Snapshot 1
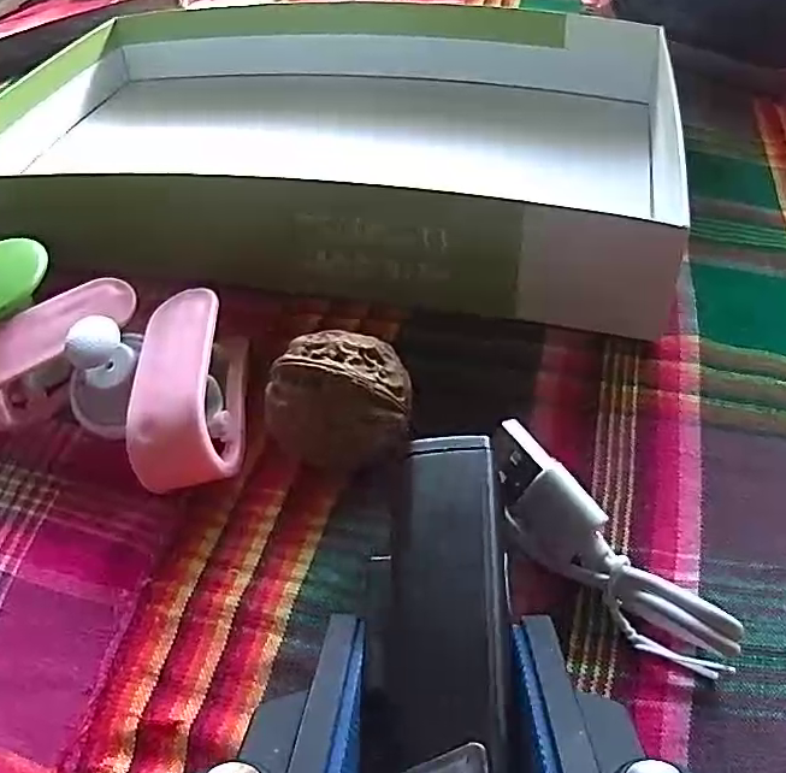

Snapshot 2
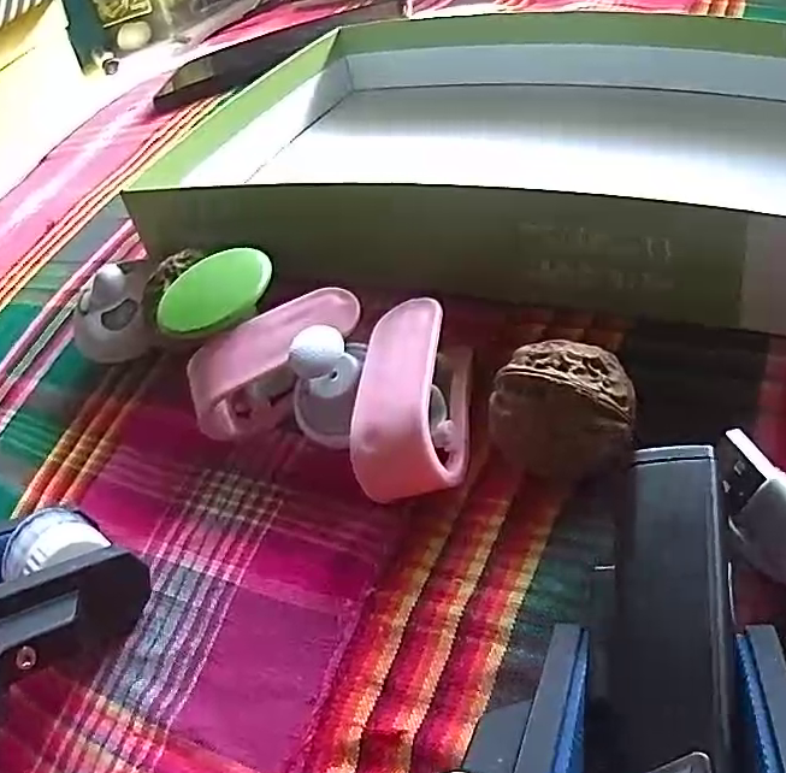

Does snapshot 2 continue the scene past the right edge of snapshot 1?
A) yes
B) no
B
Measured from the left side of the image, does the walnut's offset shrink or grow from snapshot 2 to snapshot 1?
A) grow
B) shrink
B
